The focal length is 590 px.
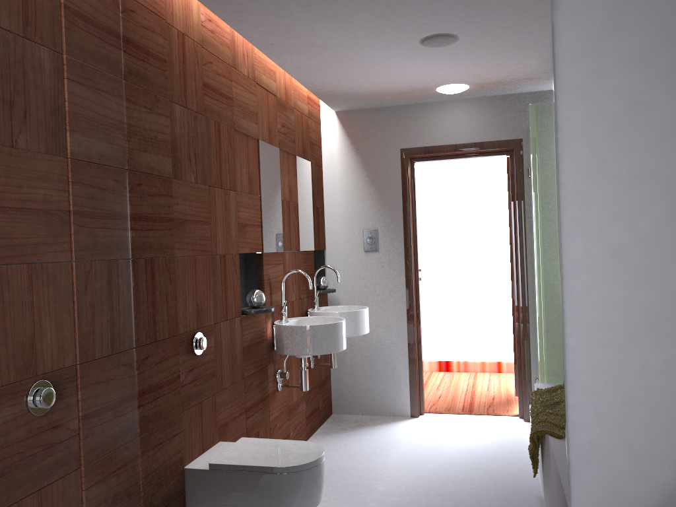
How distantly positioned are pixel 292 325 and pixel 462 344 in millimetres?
552

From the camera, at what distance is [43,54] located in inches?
67.6

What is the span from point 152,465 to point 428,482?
0.98 meters

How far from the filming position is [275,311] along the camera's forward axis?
1.95 metres

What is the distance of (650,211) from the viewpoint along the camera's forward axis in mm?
1667

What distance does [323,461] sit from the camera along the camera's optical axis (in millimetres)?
1913

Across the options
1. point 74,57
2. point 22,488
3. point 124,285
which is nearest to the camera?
point 22,488

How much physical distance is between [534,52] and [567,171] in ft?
1.19

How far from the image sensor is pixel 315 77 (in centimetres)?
189

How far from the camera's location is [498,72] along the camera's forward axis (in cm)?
175

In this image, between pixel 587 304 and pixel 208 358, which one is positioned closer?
pixel 587 304

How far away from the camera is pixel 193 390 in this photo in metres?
2.03

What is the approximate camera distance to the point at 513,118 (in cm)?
174

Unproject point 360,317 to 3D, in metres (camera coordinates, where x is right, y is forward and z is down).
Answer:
(0.07, 1.87, 0.20)

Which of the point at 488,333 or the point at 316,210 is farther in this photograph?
the point at 316,210

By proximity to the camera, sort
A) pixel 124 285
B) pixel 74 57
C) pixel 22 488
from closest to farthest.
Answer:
pixel 22 488, pixel 74 57, pixel 124 285

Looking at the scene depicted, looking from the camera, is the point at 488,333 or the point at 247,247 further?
the point at 247,247

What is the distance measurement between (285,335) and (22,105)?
1.03 metres

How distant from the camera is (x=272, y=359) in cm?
195

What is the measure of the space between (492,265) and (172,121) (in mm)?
1183

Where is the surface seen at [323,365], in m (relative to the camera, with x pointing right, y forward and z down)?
(-0.05, 1.91, 0.36)

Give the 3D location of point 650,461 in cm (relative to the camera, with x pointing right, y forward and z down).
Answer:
(90, 168, 60)

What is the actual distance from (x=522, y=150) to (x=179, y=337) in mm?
1288
